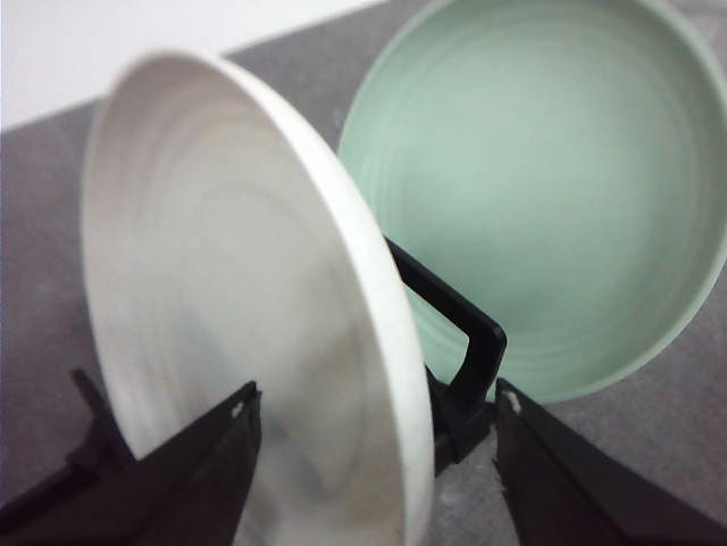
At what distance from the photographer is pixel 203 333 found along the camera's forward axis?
0.217m

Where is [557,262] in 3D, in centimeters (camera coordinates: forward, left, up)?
(25.2, -8.7, 0.5)

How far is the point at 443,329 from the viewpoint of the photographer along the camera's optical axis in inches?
11.26

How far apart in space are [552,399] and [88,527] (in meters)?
0.205

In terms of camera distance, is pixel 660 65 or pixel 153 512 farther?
pixel 660 65

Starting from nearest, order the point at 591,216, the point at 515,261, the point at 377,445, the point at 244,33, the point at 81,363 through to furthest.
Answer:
the point at 377,445 < the point at 591,216 < the point at 515,261 < the point at 81,363 < the point at 244,33

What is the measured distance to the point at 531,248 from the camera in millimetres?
260

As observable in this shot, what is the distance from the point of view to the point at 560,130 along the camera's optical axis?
250mm

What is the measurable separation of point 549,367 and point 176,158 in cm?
18.6

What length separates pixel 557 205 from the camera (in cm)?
25.2

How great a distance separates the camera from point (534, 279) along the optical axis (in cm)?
25.8

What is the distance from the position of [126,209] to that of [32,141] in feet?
1.042

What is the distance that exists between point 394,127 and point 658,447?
0.223 m

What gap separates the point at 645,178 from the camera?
22.4cm

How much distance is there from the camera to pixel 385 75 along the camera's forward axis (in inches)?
11.60

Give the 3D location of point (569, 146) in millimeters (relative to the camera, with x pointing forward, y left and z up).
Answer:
(247, -91, 60)

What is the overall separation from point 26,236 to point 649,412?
42.3 cm

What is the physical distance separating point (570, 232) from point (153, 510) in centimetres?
21.9

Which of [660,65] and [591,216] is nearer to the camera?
[660,65]

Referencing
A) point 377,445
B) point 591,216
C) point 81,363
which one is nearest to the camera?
point 377,445

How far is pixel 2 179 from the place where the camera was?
0.422m

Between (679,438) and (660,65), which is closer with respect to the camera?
(660,65)

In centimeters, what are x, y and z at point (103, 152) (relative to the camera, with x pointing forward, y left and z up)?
(20.8, 11.0, 4.8)
